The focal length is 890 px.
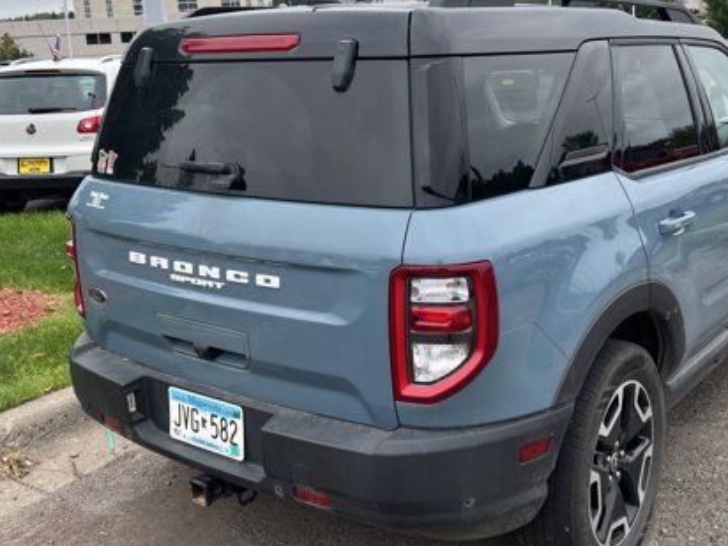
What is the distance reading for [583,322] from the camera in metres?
2.57

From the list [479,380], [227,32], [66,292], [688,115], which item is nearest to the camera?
[479,380]

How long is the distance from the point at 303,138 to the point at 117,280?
0.90 m

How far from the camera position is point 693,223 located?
10.6 feet

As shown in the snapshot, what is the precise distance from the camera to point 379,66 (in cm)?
241

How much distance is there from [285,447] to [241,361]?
31 cm

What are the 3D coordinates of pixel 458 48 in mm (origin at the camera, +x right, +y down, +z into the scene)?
(259, -615, 2416)

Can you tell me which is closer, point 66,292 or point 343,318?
point 343,318

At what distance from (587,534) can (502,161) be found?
1177mm

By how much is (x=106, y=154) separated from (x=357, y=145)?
1179 mm

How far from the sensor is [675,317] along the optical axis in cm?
312

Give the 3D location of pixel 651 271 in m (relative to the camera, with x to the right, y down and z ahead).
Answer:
(0.95, -0.01, 2.91)

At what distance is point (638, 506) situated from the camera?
3042 millimetres

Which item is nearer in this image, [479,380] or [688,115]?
[479,380]

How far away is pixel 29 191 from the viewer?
8.89m

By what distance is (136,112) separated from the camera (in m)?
3.09

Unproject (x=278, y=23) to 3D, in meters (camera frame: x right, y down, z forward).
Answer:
(-0.25, -0.74, 2.64)

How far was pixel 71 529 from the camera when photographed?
3.49 metres

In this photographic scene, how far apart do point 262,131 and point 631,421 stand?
1554 millimetres

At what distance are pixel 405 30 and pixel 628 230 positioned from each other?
0.99m

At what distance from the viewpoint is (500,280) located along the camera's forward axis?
2.32m

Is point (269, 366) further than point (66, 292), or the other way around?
point (66, 292)

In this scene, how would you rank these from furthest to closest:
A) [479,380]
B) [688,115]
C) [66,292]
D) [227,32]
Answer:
1. [66,292]
2. [688,115]
3. [227,32]
4. [479,380]
